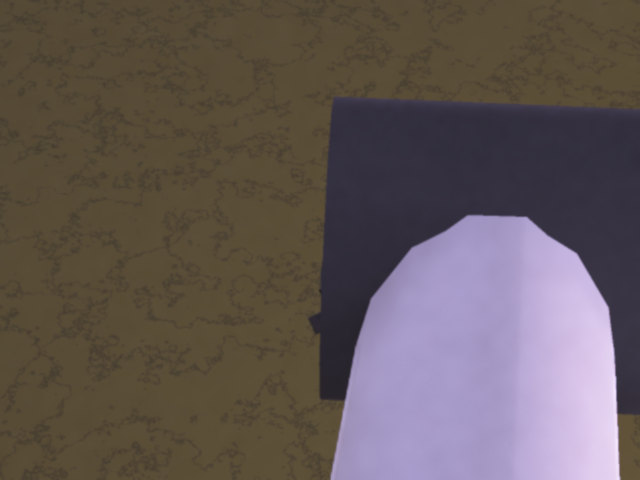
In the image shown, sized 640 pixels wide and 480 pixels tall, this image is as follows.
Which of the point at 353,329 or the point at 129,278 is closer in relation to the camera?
the point at 353,329

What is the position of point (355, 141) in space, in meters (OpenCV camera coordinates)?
(0.012, -0.032, 0.474)

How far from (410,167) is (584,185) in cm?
5.6

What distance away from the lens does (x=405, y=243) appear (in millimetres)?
459

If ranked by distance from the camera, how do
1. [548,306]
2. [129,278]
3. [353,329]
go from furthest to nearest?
[129,278] → [353,329] → [548,306]

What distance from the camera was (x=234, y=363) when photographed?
1880 millimetres

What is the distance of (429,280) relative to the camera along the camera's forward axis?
1.442 ft

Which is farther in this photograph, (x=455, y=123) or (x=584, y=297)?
(x=455, y=123)

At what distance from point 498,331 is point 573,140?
93 millimetres

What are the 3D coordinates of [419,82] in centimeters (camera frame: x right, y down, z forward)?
(16.2, -25.6, 234.0)

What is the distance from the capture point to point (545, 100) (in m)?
2.308

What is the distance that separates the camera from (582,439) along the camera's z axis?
1.280ft

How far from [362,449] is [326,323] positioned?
0.079 meters

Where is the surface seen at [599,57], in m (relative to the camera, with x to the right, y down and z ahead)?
(0.466, -0.304, 2.397)

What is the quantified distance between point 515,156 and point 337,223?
6.3cm

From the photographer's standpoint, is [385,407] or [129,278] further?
[129,278]

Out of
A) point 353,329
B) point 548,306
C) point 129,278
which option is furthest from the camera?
point 129,278

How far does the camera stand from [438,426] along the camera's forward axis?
1.249 ft

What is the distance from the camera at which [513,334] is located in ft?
1.349

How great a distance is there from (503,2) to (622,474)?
3.403ft

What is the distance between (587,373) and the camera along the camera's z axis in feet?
1.366

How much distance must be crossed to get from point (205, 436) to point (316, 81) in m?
0.757

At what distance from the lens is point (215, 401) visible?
72.12 inches
